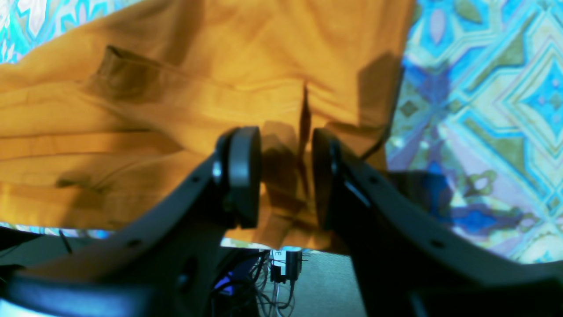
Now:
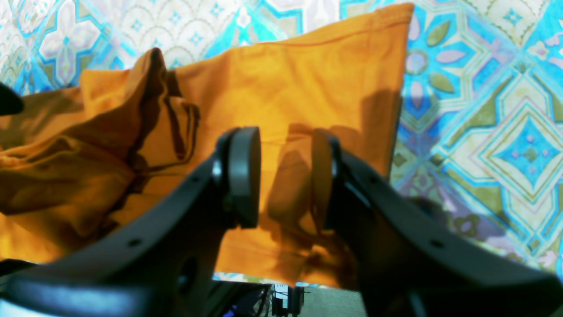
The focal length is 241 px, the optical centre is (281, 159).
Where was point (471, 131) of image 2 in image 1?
[498, 72]
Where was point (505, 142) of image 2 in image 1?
[532, 86]
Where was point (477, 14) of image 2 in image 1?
out of view
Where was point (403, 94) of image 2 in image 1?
[420, 26]
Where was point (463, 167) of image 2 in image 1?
[485, 115]
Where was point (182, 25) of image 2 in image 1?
out of view
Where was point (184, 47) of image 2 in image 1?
out of view
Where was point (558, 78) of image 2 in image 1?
out of view
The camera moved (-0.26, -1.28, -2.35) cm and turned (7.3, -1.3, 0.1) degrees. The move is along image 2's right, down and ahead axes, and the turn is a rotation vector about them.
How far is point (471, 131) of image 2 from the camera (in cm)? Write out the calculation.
Same point in image 1: (498, 72)
Lens distortion: small
With the camera's turn undone = (498, 72) rotated by (-7.3, 1.3, -0.1) degrees = (500, 104)
Disparity in x = 500 - 471 = 29 px
Pixels from centre = 500 - 281 = 219 px
Depth = (focal length * move right - pixels from centre * move ahead) / disparity = (241 * (-0.26) - 219 * (-2.35)) / 29 = (-62.66 - (-514.65)) / 29 = 451.99 / 29 = 15.6 cm
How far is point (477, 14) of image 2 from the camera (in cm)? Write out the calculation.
Same point in image 1: out of view, so can't triangulate
Depth ~ 15.6 cm
